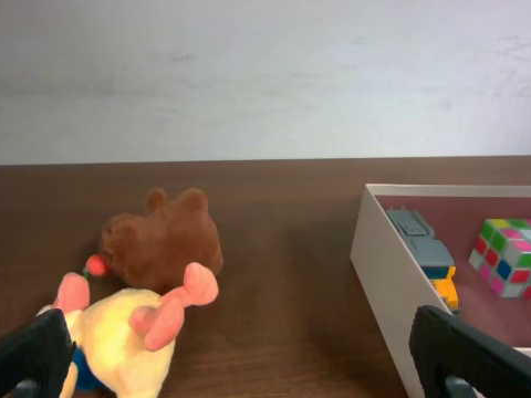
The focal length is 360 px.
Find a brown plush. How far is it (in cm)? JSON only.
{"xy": [156, 242], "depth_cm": 32.3}
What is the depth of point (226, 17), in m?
0.52
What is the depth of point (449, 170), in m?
0.61
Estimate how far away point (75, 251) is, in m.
0.40
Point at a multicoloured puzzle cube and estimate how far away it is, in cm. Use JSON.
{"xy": [524, 259], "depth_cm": 32.2}
